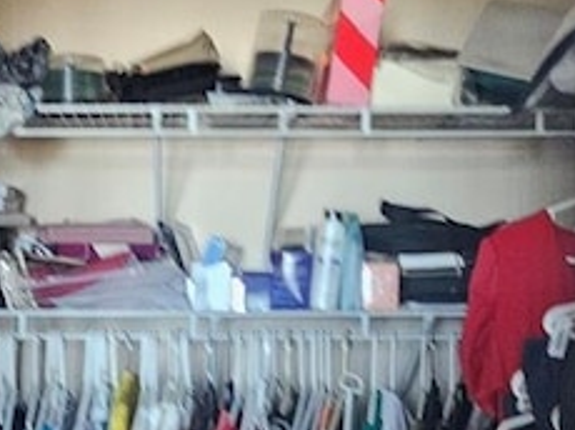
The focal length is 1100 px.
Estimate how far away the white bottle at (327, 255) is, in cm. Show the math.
Edges: (330, 211), (324, 313)
Real span ≈ 19.0 cm
Span in pixels = √((330 − 324)² + (313 − 211)²) = 102 px
Depth = focal length × real span / span in pixels = 1100 × 19.0 / 102 = 204.9 cm
